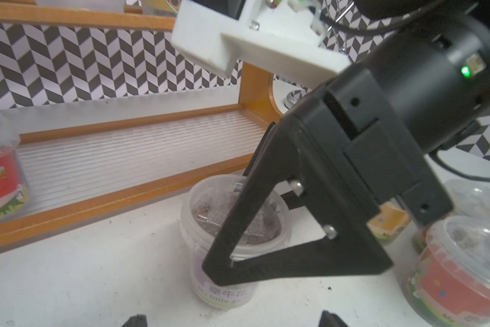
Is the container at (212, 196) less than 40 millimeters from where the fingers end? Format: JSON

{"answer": false}

